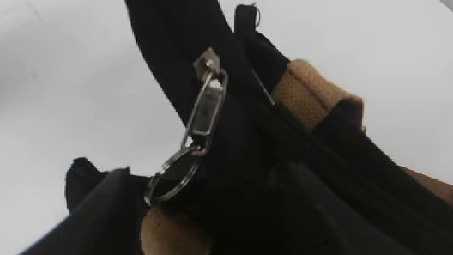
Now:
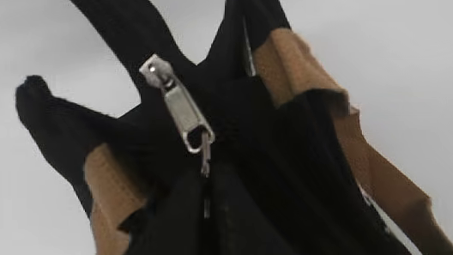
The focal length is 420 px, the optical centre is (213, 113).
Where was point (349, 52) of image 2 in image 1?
[332, 81]
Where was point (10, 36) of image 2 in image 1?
[14, 146]
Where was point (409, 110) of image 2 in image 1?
[403, 118]
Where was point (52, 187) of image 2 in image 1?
out of view
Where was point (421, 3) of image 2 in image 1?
[380, 22]
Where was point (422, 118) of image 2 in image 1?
[417, 122]
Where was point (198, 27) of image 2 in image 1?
hidden
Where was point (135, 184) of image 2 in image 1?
[198, 233]
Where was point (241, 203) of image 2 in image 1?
on the gripper
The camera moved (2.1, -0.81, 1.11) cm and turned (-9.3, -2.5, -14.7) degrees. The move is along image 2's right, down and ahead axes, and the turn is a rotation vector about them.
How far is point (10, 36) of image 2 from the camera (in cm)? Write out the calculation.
In image 1: (14, 146)
Lens distortion: small
With the camera's turn undone = (14, 146) rotated by (9.3, 2.5, 14.7) degrees = (41, 30)
Shift in x = 41 - 10 = 31 px
Pixels from centre = 41 - 213 = -172 px
Depth = (focal length · move right - pixels from centre · move ahead) / shift = (420 · 2.1 - (-172) · 1.11) / 31 = (882 - (-190.92)) / 31 = 1072.92 / 31 = 34.6 cm
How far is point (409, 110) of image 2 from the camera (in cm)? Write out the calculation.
In image 1: (403, 118)
Lens distortion: small
With the camera's turn undone = (403, 118) rotated by (9.3, 2.5, 14.7) degrees = (427, 101)
Shift in x = 427 - 409 = 18 px
Pixels from centre = 427 - 213 = 214 px
Depth = (focal length · move right - pixels from centre · move ahead) / shift = (420 · 2.1 - 214 · 1.11) / 18 = (882 - 237.54) / 18 = 644.46 / 18 = 35.8 cm
